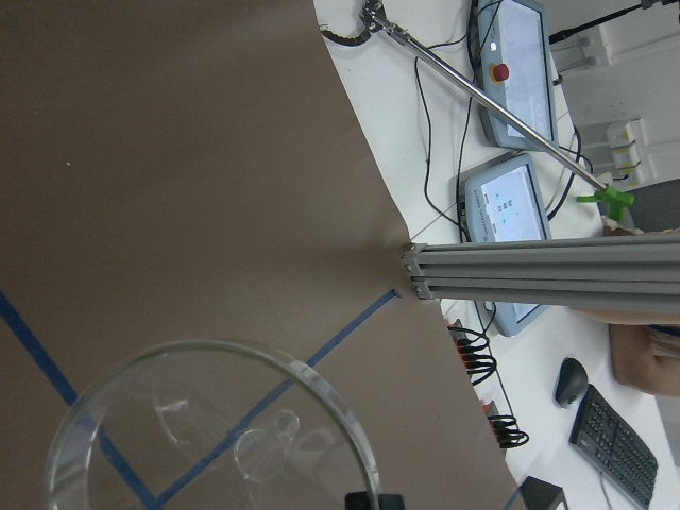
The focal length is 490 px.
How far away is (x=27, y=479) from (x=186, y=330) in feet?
0.522

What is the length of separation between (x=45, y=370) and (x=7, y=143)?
6.79 inches

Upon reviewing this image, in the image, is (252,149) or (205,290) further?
(252,149)

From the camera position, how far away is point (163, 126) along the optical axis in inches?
17.19

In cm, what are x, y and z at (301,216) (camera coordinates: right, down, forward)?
(-4.1, -4.4, 52.4)

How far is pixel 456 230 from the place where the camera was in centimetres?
84.5

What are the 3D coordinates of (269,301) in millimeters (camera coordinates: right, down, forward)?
(-71, 45, 498)

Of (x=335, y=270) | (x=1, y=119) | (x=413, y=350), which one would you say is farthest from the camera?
(x=413, y=350)

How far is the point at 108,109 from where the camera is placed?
0.410 meters

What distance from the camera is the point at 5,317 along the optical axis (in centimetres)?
36.2

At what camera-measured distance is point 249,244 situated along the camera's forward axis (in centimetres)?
48.6

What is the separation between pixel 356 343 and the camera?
56.5 cm

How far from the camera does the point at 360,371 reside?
0.568m

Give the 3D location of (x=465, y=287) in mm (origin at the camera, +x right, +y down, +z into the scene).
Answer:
(144, 35, 565)

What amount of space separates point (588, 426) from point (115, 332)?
1010 mm

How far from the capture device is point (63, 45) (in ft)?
1.277

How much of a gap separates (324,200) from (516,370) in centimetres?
60.0

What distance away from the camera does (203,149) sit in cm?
45.9

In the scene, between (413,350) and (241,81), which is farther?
(413,350)

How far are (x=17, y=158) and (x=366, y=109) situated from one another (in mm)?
473

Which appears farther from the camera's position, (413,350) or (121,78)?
(413,350)

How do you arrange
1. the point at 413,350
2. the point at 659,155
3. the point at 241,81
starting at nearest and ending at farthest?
the point at 241,81
the point at 413,350
the point at 659,155

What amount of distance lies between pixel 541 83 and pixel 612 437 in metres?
0.797
